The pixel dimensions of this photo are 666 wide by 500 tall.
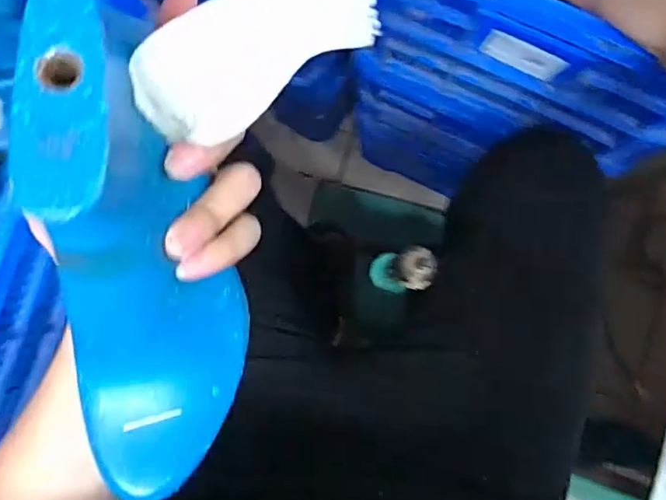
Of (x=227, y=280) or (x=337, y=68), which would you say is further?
(x=337, y=68)

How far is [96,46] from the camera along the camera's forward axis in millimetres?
187

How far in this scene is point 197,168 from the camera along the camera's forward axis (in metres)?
0.241

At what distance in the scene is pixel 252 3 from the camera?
7.56 inches

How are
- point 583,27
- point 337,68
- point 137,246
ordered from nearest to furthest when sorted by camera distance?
1. point 137,246
2. point 583,27
3. point 337,68

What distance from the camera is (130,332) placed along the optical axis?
25.8cm

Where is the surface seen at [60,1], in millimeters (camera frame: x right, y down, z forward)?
(-96, -87, 186)

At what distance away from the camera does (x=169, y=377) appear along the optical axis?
0.283m

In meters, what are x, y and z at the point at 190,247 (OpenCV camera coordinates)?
(-0.063, -0.002, 0.244)

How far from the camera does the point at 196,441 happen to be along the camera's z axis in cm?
29.0

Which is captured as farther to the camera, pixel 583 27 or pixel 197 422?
pixel 583 27

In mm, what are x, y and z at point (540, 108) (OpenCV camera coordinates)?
(247, -170, 639)

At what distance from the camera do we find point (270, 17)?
0.196 m

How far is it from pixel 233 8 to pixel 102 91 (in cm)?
5.5

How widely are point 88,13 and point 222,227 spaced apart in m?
0.107

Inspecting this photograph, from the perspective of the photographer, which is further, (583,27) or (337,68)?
(337,68)

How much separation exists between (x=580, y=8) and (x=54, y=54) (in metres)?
0.428

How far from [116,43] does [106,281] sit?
0.095m

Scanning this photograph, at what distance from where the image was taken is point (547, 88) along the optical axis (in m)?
0.583

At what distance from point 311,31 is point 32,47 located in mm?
98

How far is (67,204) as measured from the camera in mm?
185

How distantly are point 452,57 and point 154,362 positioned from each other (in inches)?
19.53

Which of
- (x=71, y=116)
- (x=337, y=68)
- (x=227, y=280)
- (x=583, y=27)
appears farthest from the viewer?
(x=337, y=68)
